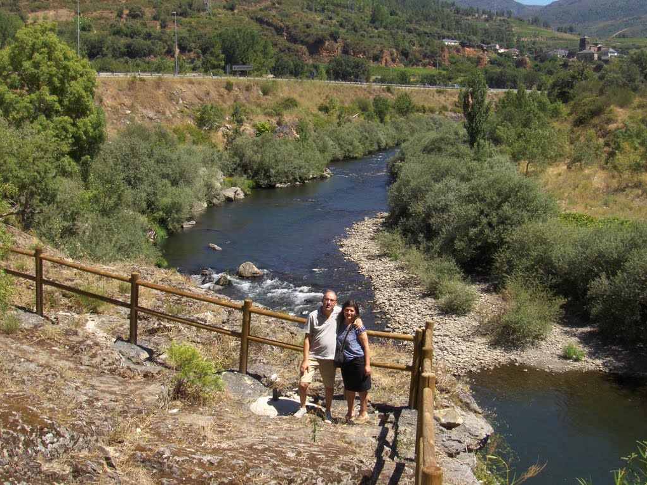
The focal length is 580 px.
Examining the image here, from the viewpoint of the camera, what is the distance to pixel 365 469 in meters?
6.28

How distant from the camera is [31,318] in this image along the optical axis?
10120 millimetres

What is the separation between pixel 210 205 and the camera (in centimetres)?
3938

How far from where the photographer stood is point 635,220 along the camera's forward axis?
73.7ft

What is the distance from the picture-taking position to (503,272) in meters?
23.1

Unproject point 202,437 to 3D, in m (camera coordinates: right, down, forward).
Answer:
(-1.34, 2.15, 6.46)

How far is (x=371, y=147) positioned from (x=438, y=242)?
141 ft

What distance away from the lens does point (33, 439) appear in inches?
217

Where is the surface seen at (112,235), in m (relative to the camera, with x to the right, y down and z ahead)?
(-8.07, -0.28, 22.27)

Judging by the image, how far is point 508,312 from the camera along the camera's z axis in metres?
19.6

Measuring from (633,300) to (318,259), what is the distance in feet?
44.9

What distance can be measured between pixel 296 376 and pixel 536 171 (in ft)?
106

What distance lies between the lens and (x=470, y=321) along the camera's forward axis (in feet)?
67.1

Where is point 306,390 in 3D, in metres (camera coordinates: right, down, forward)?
(-0.22, 1.92, 7.56)

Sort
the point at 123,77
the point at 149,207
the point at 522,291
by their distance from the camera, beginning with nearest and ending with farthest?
the point at 522,291 → the point at 149,207 → the point at 123,77

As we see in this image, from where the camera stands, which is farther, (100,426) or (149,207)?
(149,207)

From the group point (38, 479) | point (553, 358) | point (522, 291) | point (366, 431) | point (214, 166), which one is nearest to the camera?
point (38, 479)

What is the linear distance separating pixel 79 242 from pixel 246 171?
2770 cm

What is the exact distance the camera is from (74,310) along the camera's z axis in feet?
37.9

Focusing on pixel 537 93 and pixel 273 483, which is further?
pixel 537 93

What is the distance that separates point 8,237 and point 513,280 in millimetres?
17370

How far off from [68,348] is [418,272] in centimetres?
1805

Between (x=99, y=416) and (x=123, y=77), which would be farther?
(x=123, y=77)
